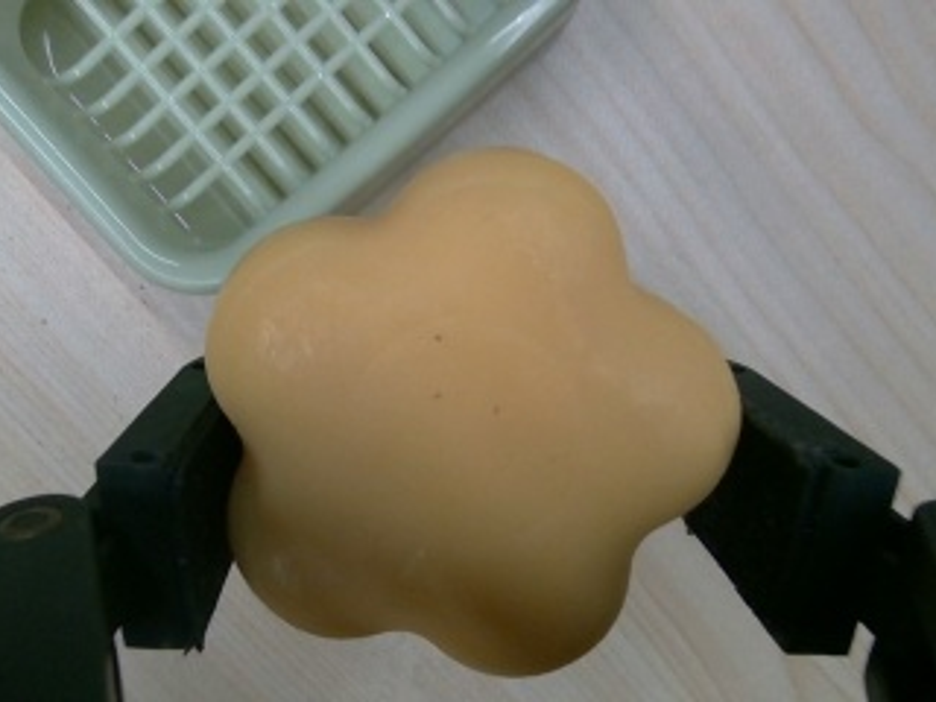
the yellow-orange flower-shaped soap bar at x=478, y=402 width (centimetres)	5.9
depth at the yellow-orange flower-shaped soap bar at x=478, y=402 (centimetres)	6.8
depth at the green soap dish at x=214, y=118 (centimetres)	14.4
